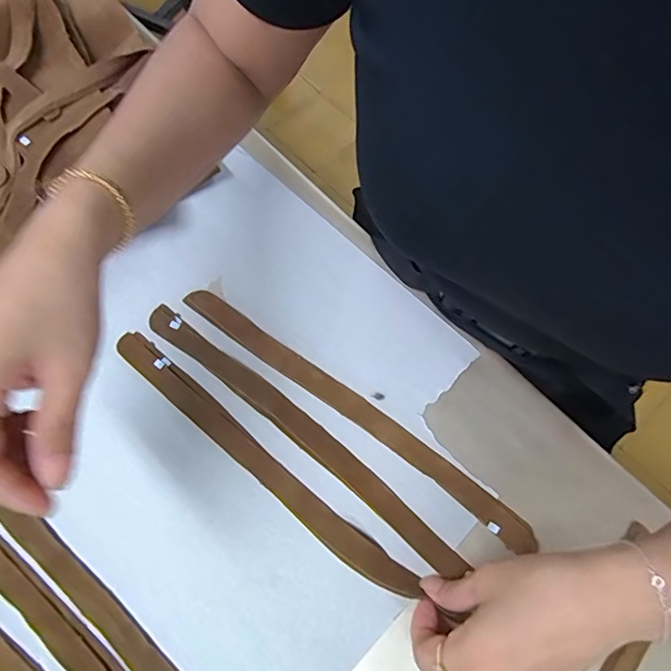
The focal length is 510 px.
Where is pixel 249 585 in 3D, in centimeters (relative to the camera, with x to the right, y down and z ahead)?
(-6.0, 17.3, 34.9)

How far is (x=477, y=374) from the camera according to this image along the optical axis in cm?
39.7

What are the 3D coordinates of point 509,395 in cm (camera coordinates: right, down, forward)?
(13.3, 4.6, 38.8)

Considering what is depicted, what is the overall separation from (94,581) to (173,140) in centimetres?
29.7

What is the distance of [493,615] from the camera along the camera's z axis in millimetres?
277

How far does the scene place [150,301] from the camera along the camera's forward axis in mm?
420

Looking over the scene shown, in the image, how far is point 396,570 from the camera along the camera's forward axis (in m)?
0.350

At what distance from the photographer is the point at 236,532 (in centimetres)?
36.0

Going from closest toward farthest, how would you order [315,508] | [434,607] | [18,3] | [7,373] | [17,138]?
1. [7,373]
2. [434,607]
3. [315,508]
4. [17,138]
5. [18,3]

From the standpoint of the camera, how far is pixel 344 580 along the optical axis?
350 mm

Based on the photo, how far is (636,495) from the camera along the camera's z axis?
1.196 feet

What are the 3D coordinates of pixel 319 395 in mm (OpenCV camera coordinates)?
(-12, 46, 392)

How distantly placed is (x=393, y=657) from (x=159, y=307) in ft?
1.018

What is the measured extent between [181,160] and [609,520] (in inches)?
15.05

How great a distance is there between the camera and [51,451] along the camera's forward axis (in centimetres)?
23.7

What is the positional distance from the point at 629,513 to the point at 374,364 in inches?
8.36

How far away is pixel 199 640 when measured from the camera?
1.098ft

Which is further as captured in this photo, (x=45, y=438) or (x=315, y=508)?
(x=315, y=508)

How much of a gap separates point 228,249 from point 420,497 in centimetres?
25.8

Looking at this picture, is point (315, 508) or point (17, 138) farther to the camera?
point (17, 138)

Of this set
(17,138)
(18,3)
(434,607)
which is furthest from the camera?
(18,3)

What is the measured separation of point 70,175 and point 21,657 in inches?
12.16

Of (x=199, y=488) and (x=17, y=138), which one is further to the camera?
(x=17, y=138)
